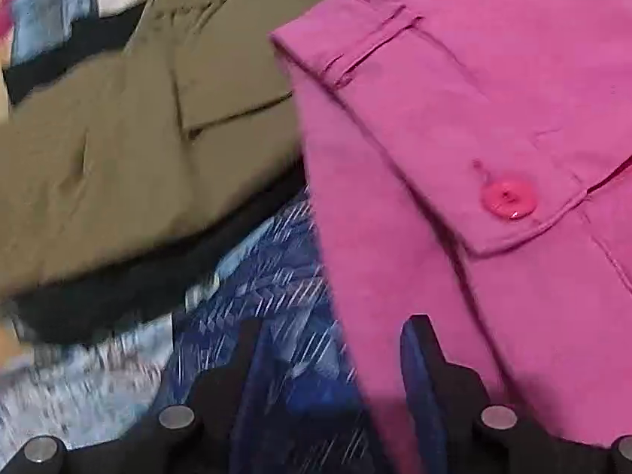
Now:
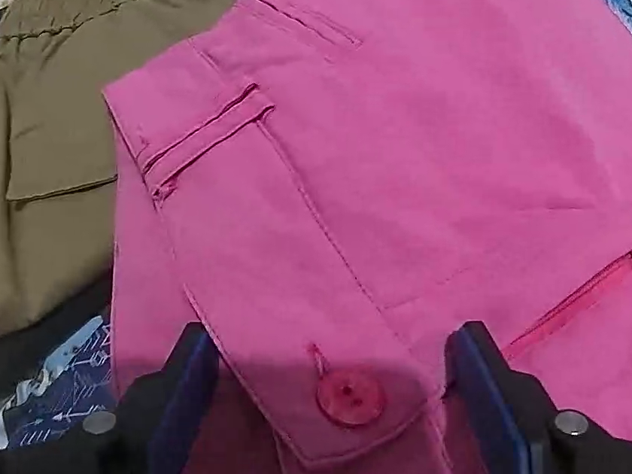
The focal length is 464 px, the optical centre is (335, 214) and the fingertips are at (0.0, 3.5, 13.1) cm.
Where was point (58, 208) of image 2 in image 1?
[230, 130]
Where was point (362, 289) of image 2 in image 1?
[511, 124]
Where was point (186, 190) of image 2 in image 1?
[362, 78]
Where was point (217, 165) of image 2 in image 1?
[383, 59]
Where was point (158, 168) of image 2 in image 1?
[336, 67]
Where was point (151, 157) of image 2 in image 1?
[328, 62]
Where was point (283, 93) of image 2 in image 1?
[425, 9]
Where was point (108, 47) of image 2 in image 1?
[258, 11]
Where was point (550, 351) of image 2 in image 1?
out of view
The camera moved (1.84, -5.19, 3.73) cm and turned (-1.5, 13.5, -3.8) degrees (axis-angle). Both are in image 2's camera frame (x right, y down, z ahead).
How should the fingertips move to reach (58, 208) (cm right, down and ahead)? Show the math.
Same point in image 1: (230, 130)
Lens distortion: large, but it mostly cancels out here
Without the rotation = (230, 130) rotated by (1.5, -13.5, 3.8) degrees = (112, 98)
Disparity in y = 98 - 208 = -110 px
Pixels from centre = 98 - 214 = -116 px
Depth = (focal length × move down - pixels from centre × move ahead) / disparity = (464 × (-5.19) - (-116) × 3.73) / (-110) = (-2408.16 - (-432.68)) / (-110) = -1975.48 / (-110) = 18.0 cm
Right of the camera ≈ -12.4 cm
Down from the camera ≈ -0.3 cm
Offset = (right, down, depth) - fingertips = (-12.4, -0.3, 18.0) - (0.0, 3.5, 13.1) = (-12.4, -3.8, 4.9) cm
Between the fingers? no
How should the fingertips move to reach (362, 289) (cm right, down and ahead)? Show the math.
Same point in image 1: (511, 124)
Lens distortion: large, but it mostly cancels out here
Without the rotation = (511, 124) rotated by (1.5, -13.5, 3.8) degrees = (400, 125)
Disparity in y = 125 - 289 = -164 px
Pixels from centre = 125 - 214 = -89 px
Depth = (focal length × move down - pixels from centre × move ahead) / disparity = (464 × (-5.19) - (-89) × 3.73) / (-164) = (-2408.16 - (-331.97)) / (-164) = -2076.19 / (-164) = 12.7 cm
Right of the camera = (x - centre x) × depth / focal length = (362 - 335) × 12.7 / 464 = 0.7 cm
Down from the camera = (y - centre y) × depth / focal length = (289 - 214) × 12.7 / 464 = 2.1 cm
Offset = (right, down, depth) - fingertips = (0.7, 2.1, 12.7) - (0.0, 3.5, 13.1) = (0.7, -1.4, -0.4) cm
Between the fingers? maybe
